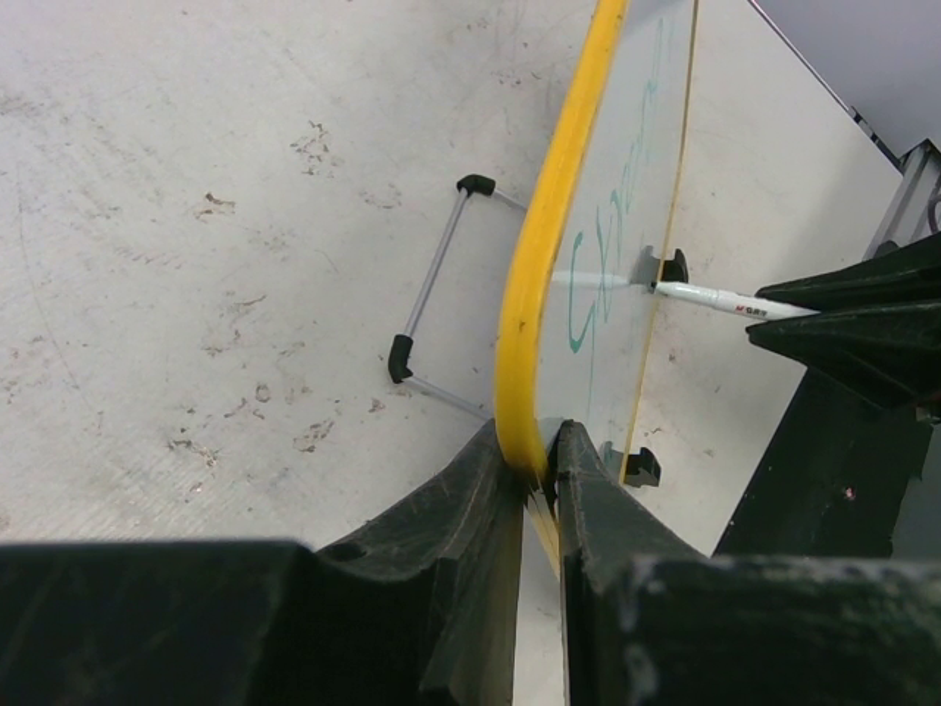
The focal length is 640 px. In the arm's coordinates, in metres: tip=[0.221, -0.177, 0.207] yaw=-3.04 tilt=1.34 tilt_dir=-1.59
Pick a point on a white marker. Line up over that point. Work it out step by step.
White marker: pixel (762, 309)
Spot straight below the gripper: (358, 540)
Gap right in the image ≈ 0.145 m
Gap up in the image ≈ 0.101 m
Image right, in the arm's axes = (cos(yaw), sin(yaw)) = (cos(-3.04), sin(-3.04)) = (-0.995, -0.101)
Image up, in the arm's axes = (-sin(yaw), cos(yaw)) = (0.101, -0.995)
Move = gap right * image right + gap up * image up = 0.145 * (-0.995, -0.101) + 0.101 * (0.101, -0.995) = (-0.134, -0.115) m
New position = tip + move = (0.221, -0.177) + (-0.134, -0.115) = (0.087, -0.292) m
Distance to move = sqrt((-0.134)^2 + (-0.115)^2) = 0.177 m
Lined up before the move (within 0.02 m)? 0.177 >= 0.02, so no
